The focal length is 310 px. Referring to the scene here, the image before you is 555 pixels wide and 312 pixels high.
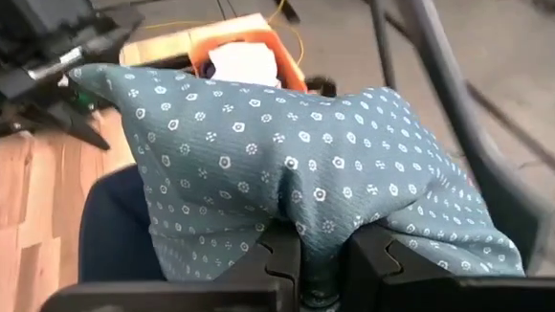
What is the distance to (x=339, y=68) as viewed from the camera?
2031mm

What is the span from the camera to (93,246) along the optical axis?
0.260 metres

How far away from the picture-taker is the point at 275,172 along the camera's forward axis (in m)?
0.088

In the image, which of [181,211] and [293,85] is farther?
[293,85]

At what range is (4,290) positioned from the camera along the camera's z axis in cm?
36.1

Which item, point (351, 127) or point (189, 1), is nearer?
point (351, 127)

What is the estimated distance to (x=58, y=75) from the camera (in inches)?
10.86

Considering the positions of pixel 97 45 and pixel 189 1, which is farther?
pixel 189 1

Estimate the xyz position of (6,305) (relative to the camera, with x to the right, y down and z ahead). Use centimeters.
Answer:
(-30.0, 16.6, 35.1)

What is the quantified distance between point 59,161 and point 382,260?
21.45 inches

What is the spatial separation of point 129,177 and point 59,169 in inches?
9.94

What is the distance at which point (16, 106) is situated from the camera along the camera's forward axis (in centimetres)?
24.3

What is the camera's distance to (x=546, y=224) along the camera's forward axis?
7.03 inches

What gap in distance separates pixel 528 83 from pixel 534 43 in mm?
504

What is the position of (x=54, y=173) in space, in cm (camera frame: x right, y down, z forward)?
(-32.8, 2.6, 46.4)

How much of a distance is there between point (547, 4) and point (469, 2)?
2.010 feet

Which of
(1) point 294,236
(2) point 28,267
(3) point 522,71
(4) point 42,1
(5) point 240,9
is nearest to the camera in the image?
(1) point 294,236

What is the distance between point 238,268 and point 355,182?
42mm

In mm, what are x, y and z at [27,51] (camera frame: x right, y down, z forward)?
(-195, -82, 249)

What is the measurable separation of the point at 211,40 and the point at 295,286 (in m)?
0.524

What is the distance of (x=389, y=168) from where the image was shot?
0.095 m

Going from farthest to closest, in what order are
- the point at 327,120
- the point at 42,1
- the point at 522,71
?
the point at 522,71
the point at 42,1
the point at 327,120

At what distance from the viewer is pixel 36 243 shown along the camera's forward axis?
0.395 meters
